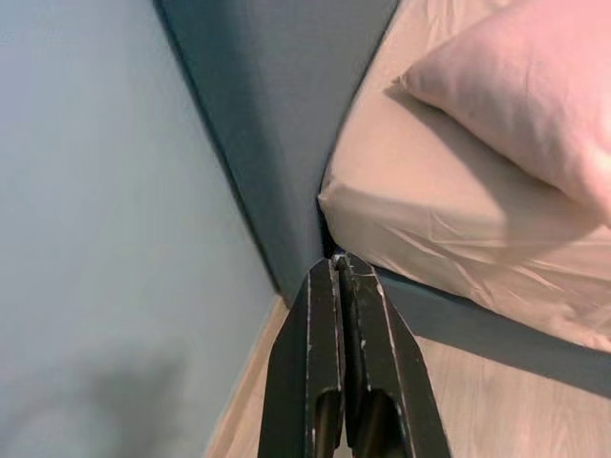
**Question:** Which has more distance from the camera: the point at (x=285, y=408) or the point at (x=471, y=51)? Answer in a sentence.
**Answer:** The point at (x=471, y=51) sits farther back.

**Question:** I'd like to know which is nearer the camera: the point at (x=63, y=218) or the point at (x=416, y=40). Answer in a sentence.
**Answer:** The point at (x=63, y=218) is closer to the camera.

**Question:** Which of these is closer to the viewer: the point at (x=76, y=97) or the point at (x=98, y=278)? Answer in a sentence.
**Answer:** I'd say the point at (x=76, y=97).

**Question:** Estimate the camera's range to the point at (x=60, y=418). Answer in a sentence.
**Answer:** The depth is 365 mm.

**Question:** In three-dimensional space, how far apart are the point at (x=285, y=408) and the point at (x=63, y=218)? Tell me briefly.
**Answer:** Roughly 315 mm in a straight line.

